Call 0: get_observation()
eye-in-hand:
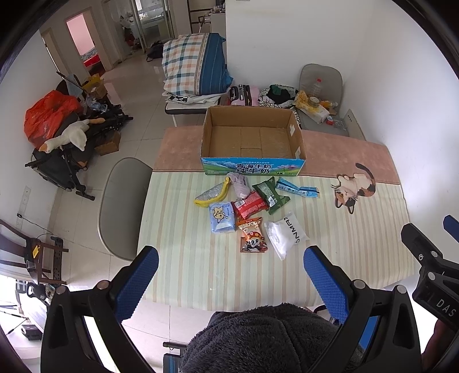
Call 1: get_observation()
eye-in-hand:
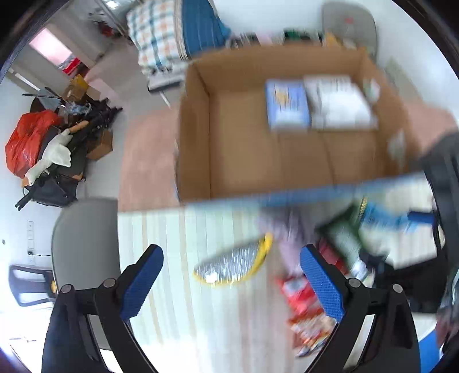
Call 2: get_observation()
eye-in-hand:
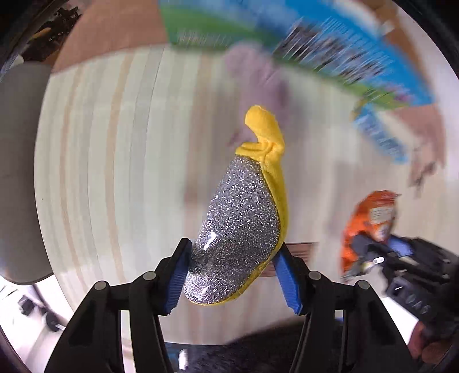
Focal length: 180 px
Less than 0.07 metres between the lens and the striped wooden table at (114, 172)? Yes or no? No.
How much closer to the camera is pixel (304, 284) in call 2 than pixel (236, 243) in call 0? 0.457 metres.
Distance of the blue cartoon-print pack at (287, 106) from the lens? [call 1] Roughly 0.246 metres.
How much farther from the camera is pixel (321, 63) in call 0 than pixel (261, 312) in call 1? 0.693 metres.
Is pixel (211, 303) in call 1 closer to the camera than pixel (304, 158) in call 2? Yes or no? No.
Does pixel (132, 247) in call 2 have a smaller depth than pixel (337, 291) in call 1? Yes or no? No.
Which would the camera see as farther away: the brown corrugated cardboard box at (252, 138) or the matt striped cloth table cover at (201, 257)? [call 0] The brown corrugated cardboard box.
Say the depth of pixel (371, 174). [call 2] Roughly 0.198 metres.
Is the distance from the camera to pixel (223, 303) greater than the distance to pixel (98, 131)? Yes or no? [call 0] No.
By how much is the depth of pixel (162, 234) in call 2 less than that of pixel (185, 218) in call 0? 0.387 metres.
